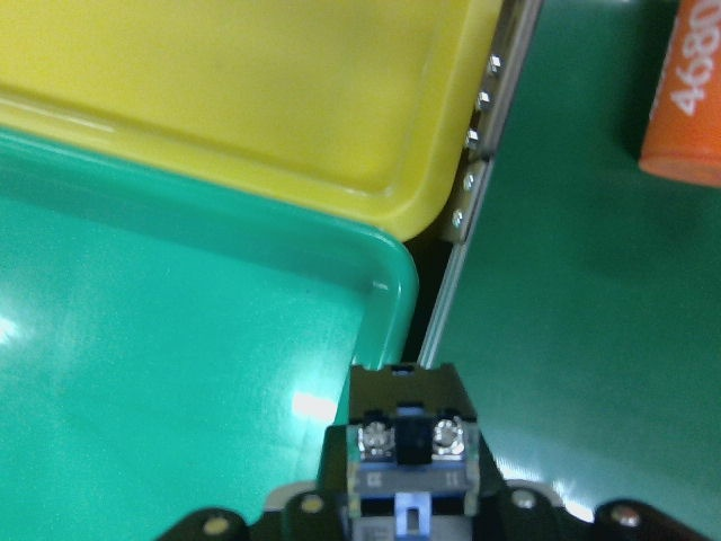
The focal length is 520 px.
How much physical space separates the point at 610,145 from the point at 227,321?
19.4 cm

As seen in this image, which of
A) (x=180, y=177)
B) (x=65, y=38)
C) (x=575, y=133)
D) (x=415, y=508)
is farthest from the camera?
(x=65, y=38)

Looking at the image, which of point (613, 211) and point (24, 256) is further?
point (24, 256)

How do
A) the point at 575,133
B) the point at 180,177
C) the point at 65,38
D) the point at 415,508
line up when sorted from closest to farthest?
the point at 415,508 → the point at 575,133 → the point at 180,177 → the point at 65,38

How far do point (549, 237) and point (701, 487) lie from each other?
123 millimetres

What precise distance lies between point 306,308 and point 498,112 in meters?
0.133

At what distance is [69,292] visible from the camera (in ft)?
0.876

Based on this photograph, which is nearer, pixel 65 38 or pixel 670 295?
pixel 670 295

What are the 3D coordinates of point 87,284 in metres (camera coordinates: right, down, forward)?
(-0.143, 0.009, 0.266)

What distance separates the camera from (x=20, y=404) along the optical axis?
0.905ft

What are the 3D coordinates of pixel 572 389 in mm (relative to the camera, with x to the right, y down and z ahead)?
(83, 49, 210)

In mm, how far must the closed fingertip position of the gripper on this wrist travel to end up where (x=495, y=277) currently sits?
82

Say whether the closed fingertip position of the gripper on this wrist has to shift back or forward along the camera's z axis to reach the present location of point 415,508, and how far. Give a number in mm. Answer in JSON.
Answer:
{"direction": "back", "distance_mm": 48}

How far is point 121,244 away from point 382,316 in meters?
0.137

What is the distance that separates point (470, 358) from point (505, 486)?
92 millimetres

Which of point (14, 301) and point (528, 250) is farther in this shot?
point (14, 301)

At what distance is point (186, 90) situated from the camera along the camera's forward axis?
25.8cm

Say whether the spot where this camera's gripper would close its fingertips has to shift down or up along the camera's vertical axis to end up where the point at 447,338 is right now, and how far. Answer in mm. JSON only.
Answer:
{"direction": "up", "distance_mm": 31}

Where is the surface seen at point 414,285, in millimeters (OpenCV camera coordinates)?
(22, 9, 241)

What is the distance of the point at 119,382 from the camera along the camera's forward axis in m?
0.274

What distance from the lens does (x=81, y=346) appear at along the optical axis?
27.1 cm

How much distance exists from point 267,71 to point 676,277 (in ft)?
0.674

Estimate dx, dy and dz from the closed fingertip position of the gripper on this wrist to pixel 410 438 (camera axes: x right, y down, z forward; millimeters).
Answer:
(-1, -23, -46)

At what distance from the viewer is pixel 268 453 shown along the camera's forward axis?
0.917 ft

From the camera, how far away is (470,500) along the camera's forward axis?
0.114 m

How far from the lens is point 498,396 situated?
211 mm

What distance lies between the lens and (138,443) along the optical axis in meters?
0.279
